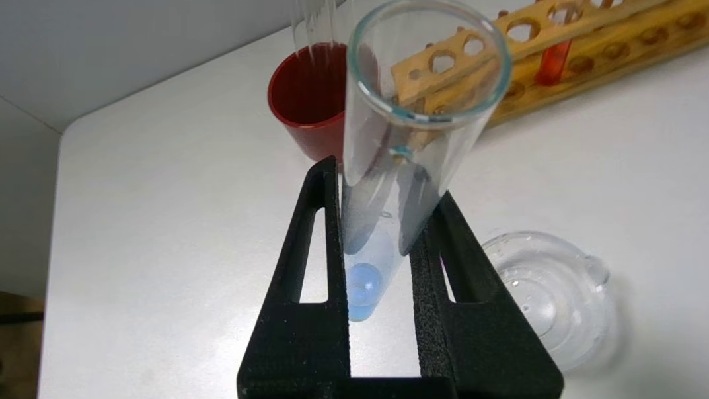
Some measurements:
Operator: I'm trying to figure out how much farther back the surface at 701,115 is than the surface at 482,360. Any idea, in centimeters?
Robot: 26.5 centimetres
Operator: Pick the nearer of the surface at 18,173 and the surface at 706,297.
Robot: the surface at 706,297
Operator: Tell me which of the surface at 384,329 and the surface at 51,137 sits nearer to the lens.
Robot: the surface at 384,329
